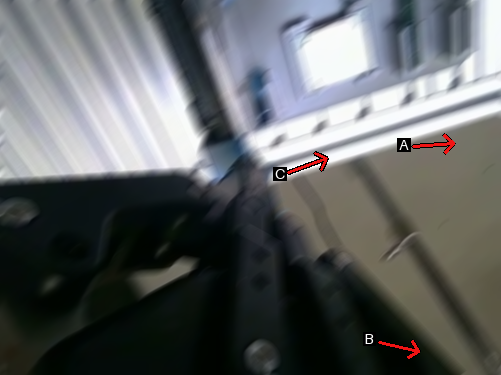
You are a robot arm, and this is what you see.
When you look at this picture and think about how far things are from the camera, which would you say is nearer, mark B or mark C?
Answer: Mark B.
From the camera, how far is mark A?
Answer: 47.4 in.
